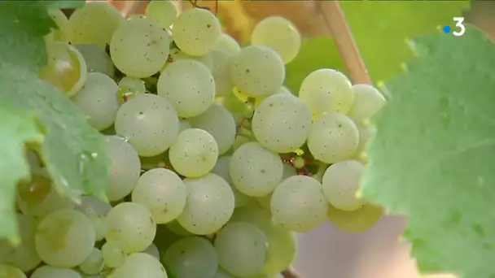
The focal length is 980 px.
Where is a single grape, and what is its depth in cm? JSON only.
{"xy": [121, 167], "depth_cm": 20.2}
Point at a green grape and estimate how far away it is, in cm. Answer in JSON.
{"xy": [273, 236], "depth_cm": 23.7}
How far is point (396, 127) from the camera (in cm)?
15.9
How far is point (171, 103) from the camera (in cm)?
21.3
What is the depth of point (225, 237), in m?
0.23
